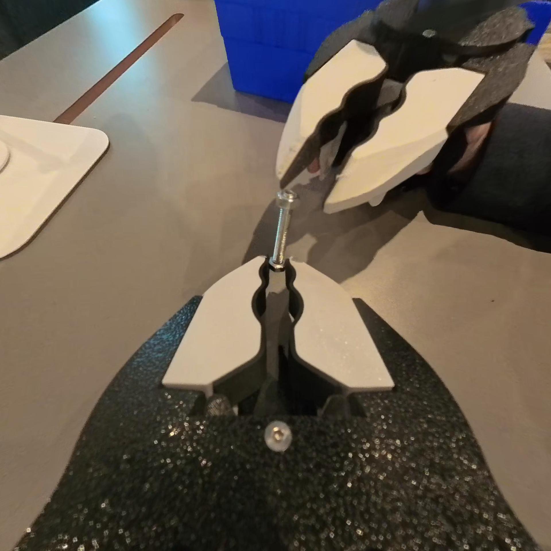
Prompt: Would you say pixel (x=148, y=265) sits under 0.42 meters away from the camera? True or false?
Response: True

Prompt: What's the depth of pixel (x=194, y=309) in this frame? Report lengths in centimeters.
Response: 8.9

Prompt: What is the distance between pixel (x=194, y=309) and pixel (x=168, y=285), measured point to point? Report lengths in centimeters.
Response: 9.4

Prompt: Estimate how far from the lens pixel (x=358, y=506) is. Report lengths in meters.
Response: 0.041

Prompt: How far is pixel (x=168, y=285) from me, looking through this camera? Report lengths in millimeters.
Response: 170

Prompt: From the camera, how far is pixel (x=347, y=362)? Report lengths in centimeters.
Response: 7.0

